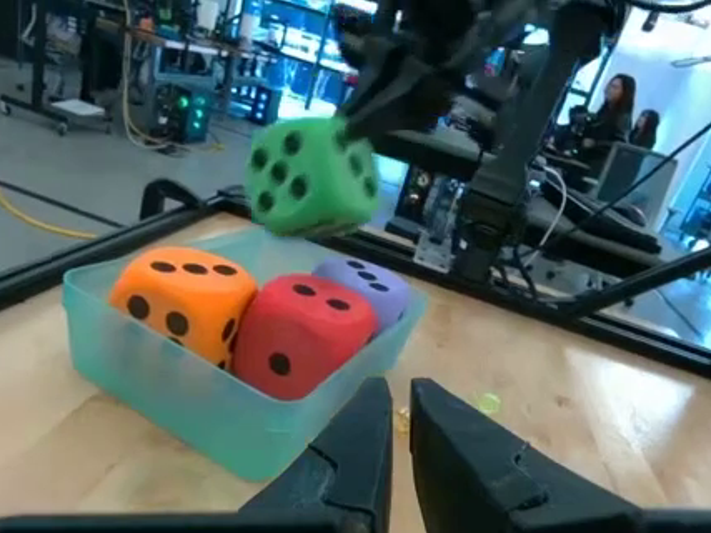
Input: Compared with the right side of the image, does the left side show more or less of the teal tray located at (247, 428)?
1: more
2: less
Output: 1
Input: If you scatter-plot the objects' pixel coordinates on matplotlib's default y-up axes without inverting them, which of the red die located at (308, 323) or the green die located at (313, 174) is plotted higher?
1: the red die
2: the green die
Output: 1
